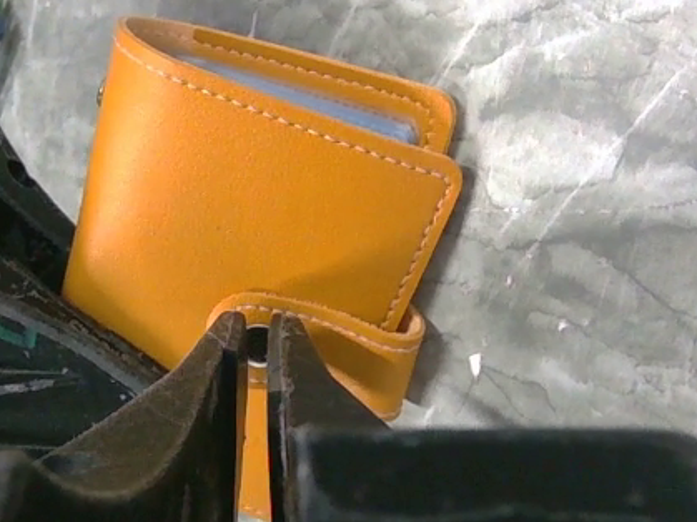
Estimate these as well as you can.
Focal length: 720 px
I'd like the distance from the camera to pixel [355, 128]. No need to be exact.
Roughly 138 mm.
I'd like the distance from the camera to pixel [604, 115]. No need to be exact.
Roughly 120 mm.
I'd like the distance from the camera to pixel [182, 55]. No need to be exact.
Roughly 148 mm.
I'd like the distance from the camera to pixel [416, 333]. No need to be exact.
Roughly 150 mm.
I'd like the distance from the camera to pixel [355, 283]. No need to be exact.
Roughly 149 mm.
I'd like the distance from the camera to pixel [375, 29]. No need to be exact.
Roughly 151 mm.
Please compute the straight-line distance between pixel [375, 29] and pixel [604, 115]. No need to be exact.
Roughly 54 mm.
How far off is pixel [88, 253] from whoever took this picture? No need to be exact.
Roughly 154 mm.
